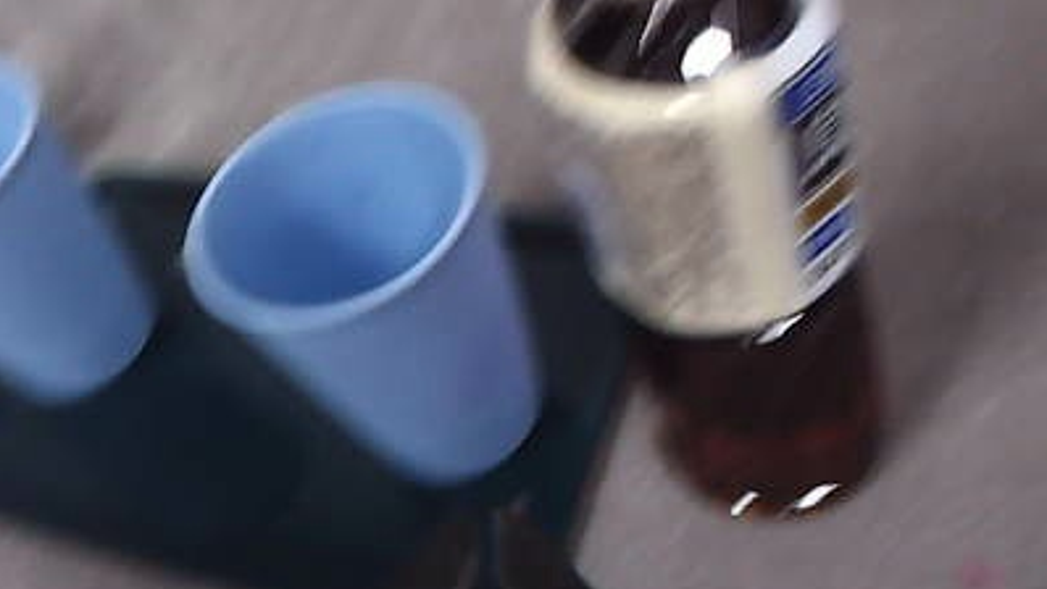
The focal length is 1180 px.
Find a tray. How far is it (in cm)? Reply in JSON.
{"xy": [198, 469], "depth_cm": 40.7}
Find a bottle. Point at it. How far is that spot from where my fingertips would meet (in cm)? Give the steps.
Where the fingertips would meet: pixel (488, 551), depth ~ 12.3 cm
Bottle: pixel (682, 48), depth ~ 21.3 cm
Ahead = object depth - fingertip depth = 21.3 - 12.3 = 9.0 cm
Right of the fingertips ~ 3.6 cm
Down from the fingertips ~ -6.9 cm
Total distance = sqrt(ahead**2 + right**2 + down**2) = sqrt(9.0**2 + 3.6**2 + (-6.9)**2) = 11.9 cm
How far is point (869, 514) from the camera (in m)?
0.336
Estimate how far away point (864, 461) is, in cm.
33.5
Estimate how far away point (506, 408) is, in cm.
35.7
